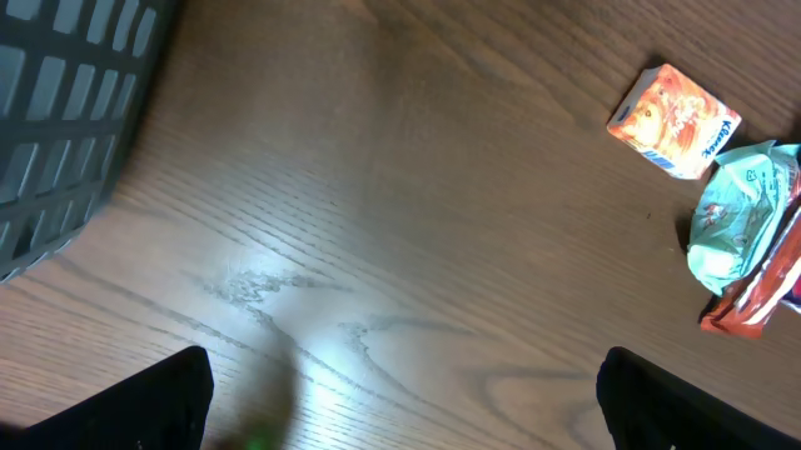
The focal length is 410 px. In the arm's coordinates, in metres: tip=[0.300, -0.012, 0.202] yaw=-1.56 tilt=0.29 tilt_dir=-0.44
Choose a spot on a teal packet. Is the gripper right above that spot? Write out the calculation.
Teal packet: at (752, 188)
Spot straight below the gripper: (364, 215)
Error right in the image ≈ 0.280 m
Error up in the image ≈ 0.025 m
Image right, in the arm's axes = (cos(yaw), sin(yaw)) = (cos(-1.56), sin(-1.56)) = (0.011, -1.000)
Image up, in the arm's axes = (-sin(yaw), cos(yaw)) = (1.000, 0.011)
Move = error right × image right + error up × image up = 0.280 × (0.011, -1.000) + 0.025 × (1.000, 0.011) = (0.028, -0.280) m
Goal = tip + move = (0.300, -0.012) + (0.028, -0.280) = (0.328, -0.292) m
Distance to move = √(0.028² + (-0.280)²) = 0.281 m
Lined up (within 0.02 m)? 0.281 ≥ 0.02, so no
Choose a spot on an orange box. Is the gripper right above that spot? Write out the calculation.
Orange box: at (673, 123)
Spot straight below the gripper: (364, 215)
Error right in the image ≈ 0.216 m
Error up in the image ≈ 0.070 m
Image right, in the arm's axes = (cos(yaw), sin(yaw)) = (cos(-1.56), sin(-1.56)) = (0.011, -1.000)
Image up, in the arm's axes = (-sin(yaw), cos(yaw)) = (1.000, 0.011)
Move = error right × image right + error up × image up = 0.216 × (0.011, -1.000) + 0.070 × (1.000, 0.011) = (0.072, -0.215) m
Goal = tip + move = (0.300, -0.012) + (0.072, -0.215) = (0.372, -0.227) m
Distance to move = √(0.072² + (-0.215)²) = 0.227 m
Lined up (within 0.02 m)? 0.227 ≥ 0.02, so no
